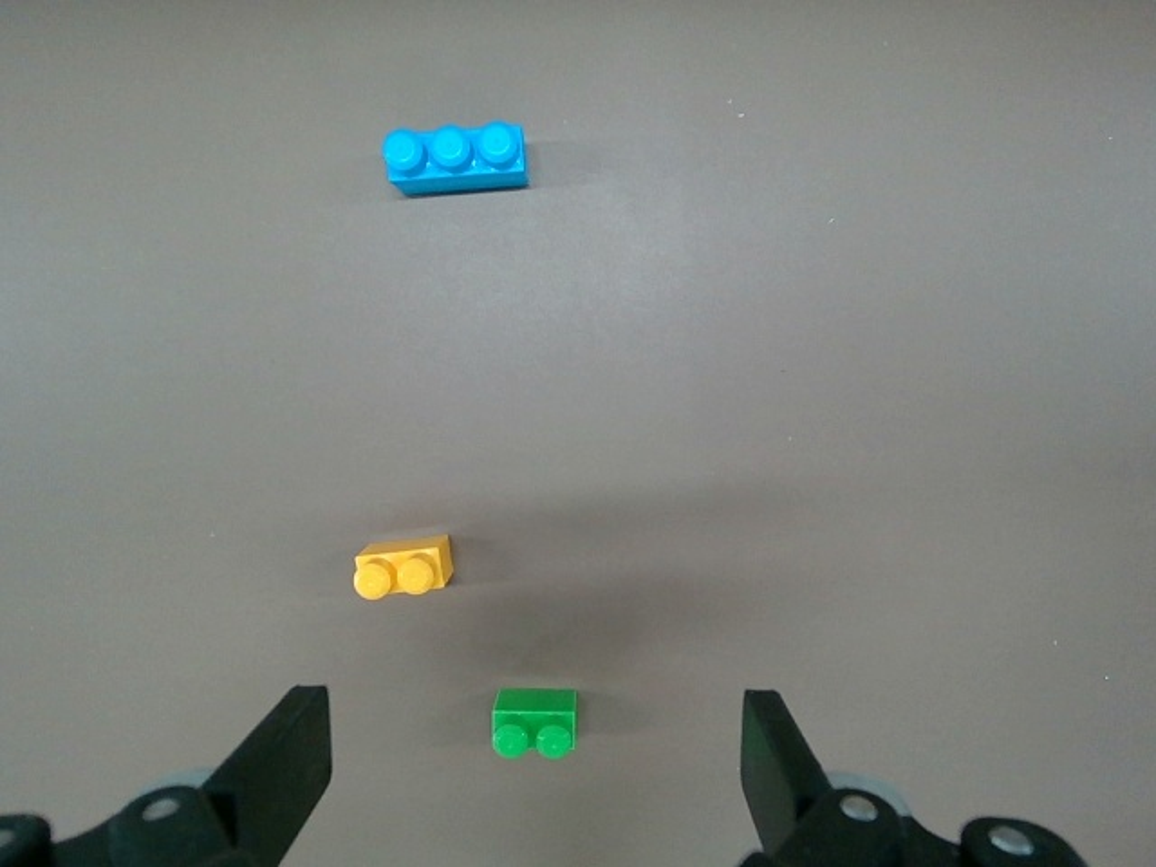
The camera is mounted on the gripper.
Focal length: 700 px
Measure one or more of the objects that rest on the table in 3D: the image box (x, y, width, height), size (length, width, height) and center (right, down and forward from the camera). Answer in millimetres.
- blue toy brick: [383, 121, 146, 74]; [91, 36, 50]; [-82, -189, 492] mm
- yellow toy brick: [354, 535, 99, 65]; [63, 32, 56]; [-127, 96, 520] mm
- green toy brick: [491, 688, 87, 71]; [62, 29, 54]; [-33, 220, 535] mm

